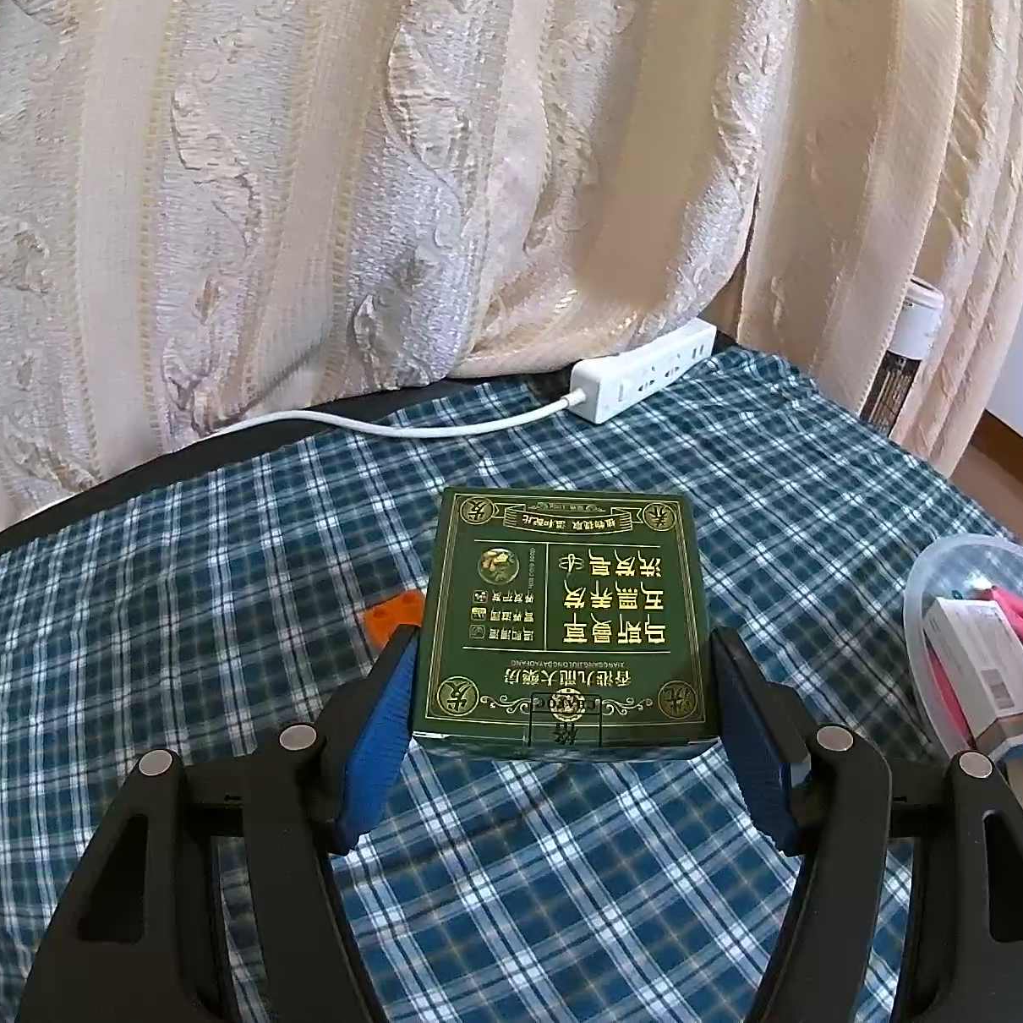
**Question:** Tell me how wide the green box is. No need to be exact.
**Answer:** 6 centimeters.

**Question:** Seen from the camera, which is farther off, the green box or the plaid cloth?
**Answer:** The plaid cloth.

**Question:** Which is the closer of the two, the power strip or the curtain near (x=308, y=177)?
**Answer:** The curtain.

**Question:** Can you measure the plaid cloth near (x=182, y=600) to the power strip near (x=642, y=371)? No need to be exact.
**Answer:** 38 centimeters.

